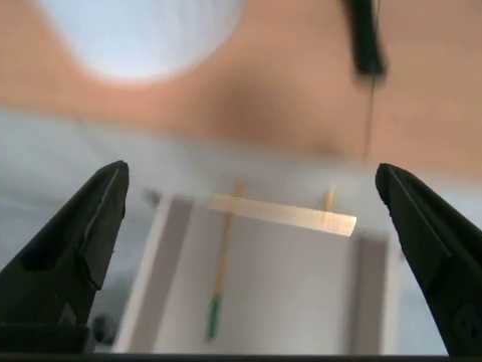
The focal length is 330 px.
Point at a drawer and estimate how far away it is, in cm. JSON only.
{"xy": [310, 300], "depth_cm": 58.9}
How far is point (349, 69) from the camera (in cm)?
23.1
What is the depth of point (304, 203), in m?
0.32
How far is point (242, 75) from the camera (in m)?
0.23
